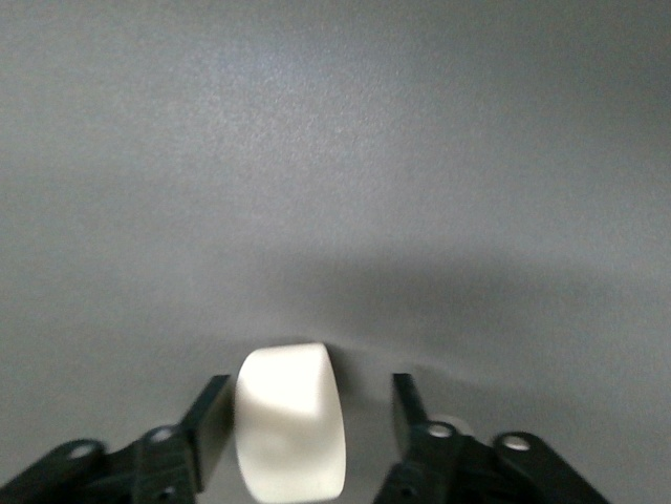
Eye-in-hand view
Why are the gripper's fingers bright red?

They aren't red; the gripper's fingers are black.

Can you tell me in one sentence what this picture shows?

A smooth, pale object with rounded edges sits between two black gripper fingers above a plain grey surface.

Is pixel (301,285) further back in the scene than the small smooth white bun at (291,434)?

Yes

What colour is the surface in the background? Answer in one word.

Grey

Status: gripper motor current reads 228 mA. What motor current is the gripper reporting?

The gripper motor current is 228 mA.

